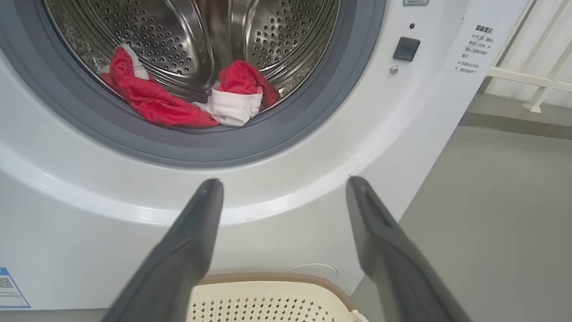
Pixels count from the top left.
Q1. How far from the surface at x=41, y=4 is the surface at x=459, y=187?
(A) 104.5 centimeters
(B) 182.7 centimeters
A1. A

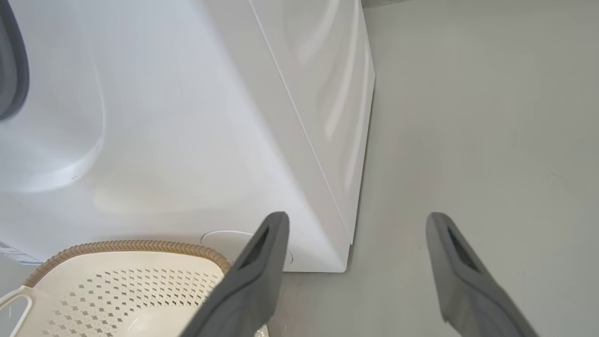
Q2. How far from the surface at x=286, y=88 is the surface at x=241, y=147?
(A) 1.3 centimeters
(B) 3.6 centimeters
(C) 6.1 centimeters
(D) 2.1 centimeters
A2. C

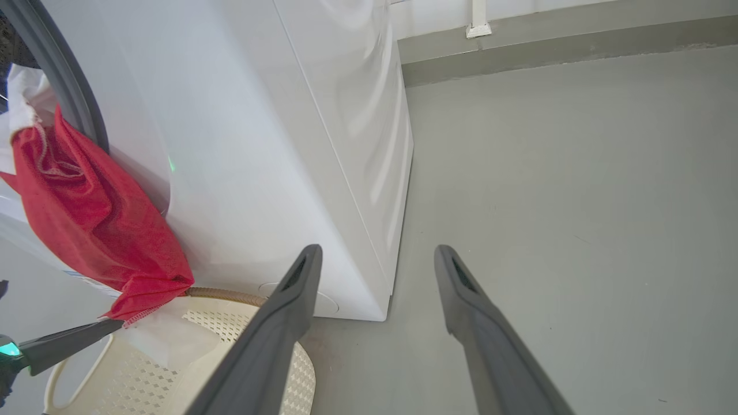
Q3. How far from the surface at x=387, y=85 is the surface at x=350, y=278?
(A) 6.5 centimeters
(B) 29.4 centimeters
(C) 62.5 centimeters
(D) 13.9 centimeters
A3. B

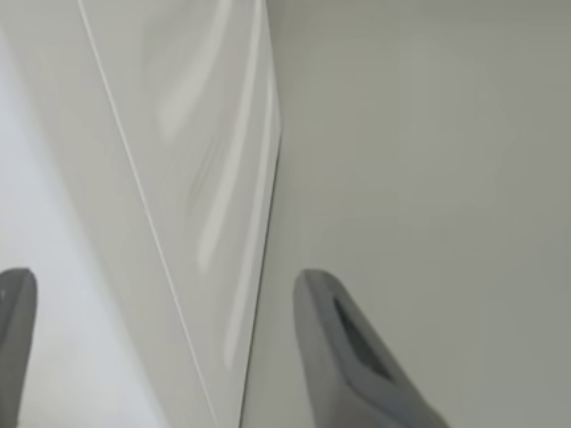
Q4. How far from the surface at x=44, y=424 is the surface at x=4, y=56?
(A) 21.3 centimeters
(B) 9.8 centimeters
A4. A

